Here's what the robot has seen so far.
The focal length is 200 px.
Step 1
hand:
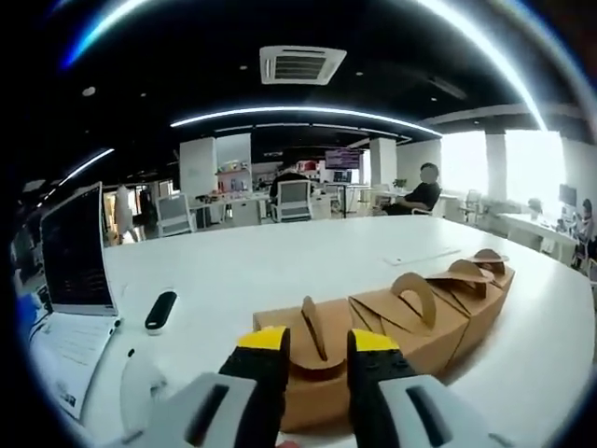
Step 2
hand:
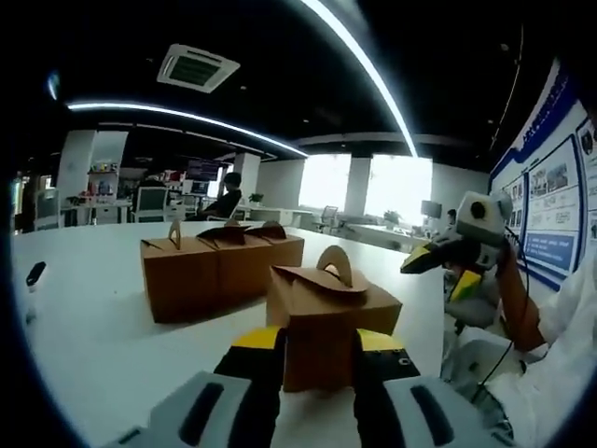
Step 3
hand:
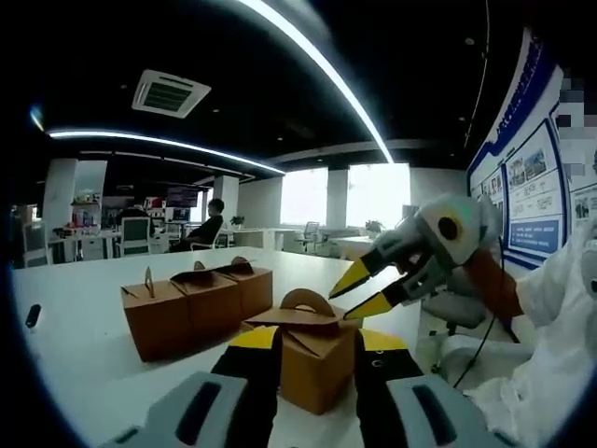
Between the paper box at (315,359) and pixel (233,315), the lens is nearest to the paper box at (315,359).
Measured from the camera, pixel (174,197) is 2.690 meters away.
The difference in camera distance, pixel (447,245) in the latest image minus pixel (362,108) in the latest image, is -2.018 meters.
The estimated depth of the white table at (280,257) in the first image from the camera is 0.540 meters.
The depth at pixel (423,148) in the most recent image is 3.311 meters.
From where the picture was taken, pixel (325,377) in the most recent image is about 0.136 meters away.
